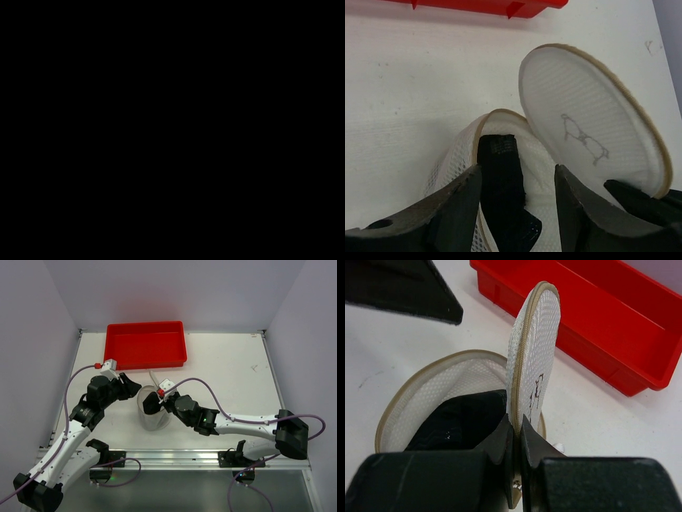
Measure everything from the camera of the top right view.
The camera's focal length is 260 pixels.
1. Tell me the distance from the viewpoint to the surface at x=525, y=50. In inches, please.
17.0 inches
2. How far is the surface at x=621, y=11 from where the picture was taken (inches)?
24.7 inches
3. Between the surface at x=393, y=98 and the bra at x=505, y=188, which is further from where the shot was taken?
the surface at x=393, y=98
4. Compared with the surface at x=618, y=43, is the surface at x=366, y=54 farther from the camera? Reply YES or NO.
NO
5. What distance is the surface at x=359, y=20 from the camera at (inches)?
12.1 inches
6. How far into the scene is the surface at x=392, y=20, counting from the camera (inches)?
12.9 inches
